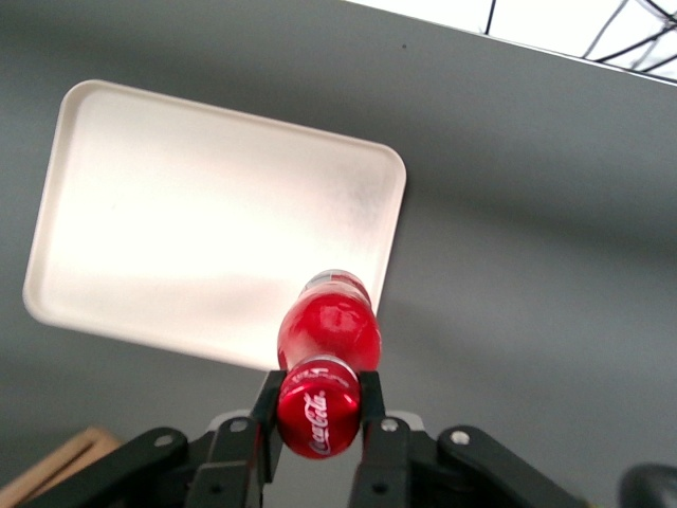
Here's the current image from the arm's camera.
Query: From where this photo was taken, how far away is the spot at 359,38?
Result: I'd say 45 centimetres.
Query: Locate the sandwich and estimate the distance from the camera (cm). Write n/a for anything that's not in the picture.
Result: n/a
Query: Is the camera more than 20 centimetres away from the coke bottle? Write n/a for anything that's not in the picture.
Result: no
